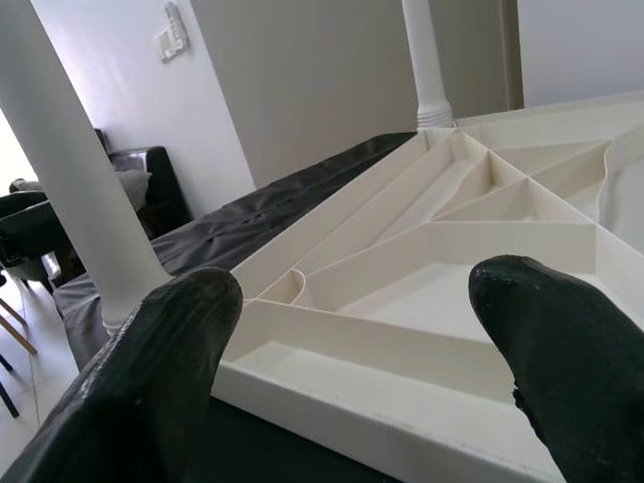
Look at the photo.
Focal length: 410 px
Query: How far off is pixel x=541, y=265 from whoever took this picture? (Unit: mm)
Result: 86 mm
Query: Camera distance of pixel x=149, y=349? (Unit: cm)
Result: 6.4 cm
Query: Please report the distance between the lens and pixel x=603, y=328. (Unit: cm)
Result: 6.5 cm
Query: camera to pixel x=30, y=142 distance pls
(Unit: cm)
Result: 19.9 cm
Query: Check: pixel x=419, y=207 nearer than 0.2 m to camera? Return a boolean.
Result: False
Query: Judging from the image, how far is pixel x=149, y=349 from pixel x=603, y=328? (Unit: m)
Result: 0.072 m
